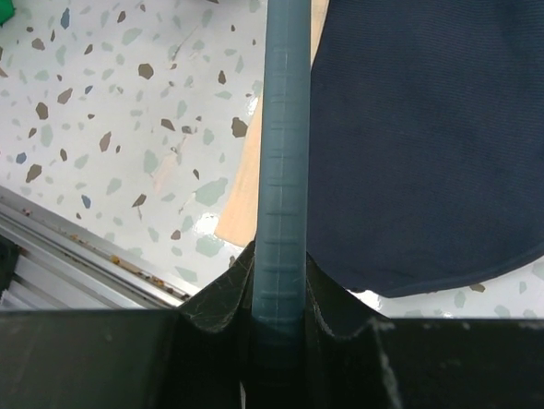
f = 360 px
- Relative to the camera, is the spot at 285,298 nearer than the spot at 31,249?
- yes
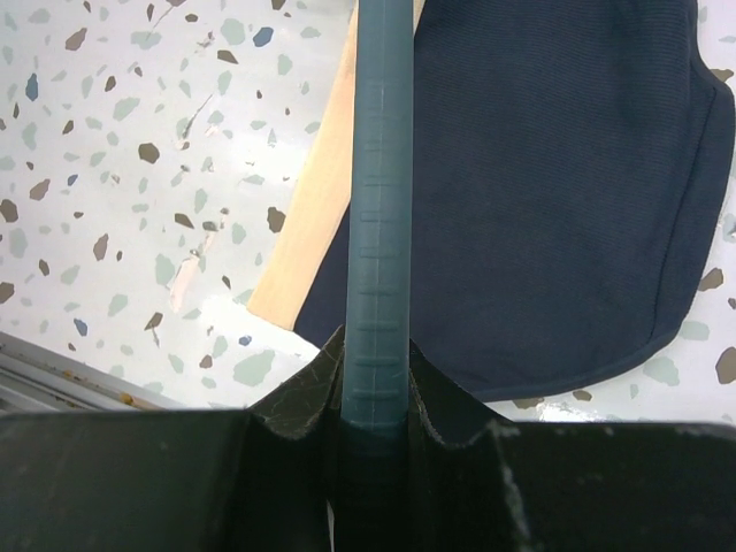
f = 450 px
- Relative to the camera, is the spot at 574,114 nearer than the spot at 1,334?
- yes
